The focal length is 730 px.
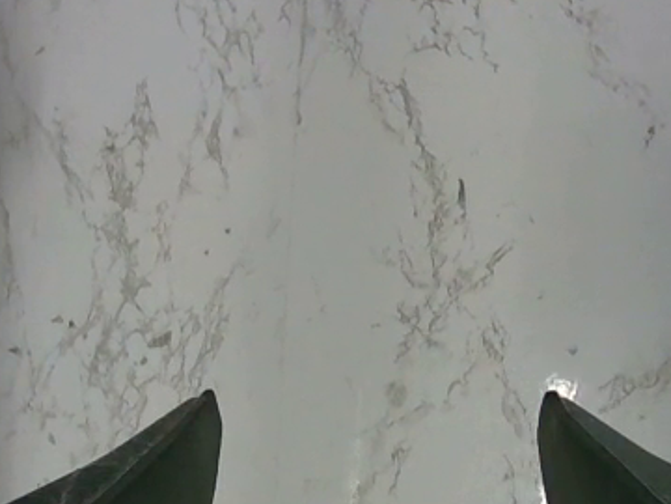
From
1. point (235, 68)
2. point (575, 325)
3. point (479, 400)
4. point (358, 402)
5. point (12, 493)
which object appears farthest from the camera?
point (12, 493)

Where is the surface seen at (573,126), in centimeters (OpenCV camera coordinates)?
(10.8, -5.7, 32.8)

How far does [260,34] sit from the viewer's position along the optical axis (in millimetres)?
467

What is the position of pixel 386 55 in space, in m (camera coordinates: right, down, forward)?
(0.028, -0.105, 0.401)

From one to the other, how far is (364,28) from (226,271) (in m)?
0.166

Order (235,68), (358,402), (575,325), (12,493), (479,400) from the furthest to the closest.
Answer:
(12,493)
(235,68)
(358,402)
(479,400)
(575,325)

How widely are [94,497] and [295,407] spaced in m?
0.323

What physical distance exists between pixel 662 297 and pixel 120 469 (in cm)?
25.1

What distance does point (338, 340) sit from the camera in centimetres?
39.8

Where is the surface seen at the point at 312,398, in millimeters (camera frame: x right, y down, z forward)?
(-13, 82, 405)

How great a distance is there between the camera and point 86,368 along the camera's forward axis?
0.543 m

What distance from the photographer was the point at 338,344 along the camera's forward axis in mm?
398

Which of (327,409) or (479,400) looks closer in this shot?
(479,400)

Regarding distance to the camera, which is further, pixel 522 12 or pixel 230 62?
pixel 230 62

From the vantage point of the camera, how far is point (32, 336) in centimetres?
59.6

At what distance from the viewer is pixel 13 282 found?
624mm

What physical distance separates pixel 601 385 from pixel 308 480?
17.5 centimetres

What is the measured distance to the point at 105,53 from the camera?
573 millimetres

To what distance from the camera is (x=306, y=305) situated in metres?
0.415

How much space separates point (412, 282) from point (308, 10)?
18.1 cm

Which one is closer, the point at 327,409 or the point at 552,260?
the point at 552,260

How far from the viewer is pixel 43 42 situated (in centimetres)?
63.3
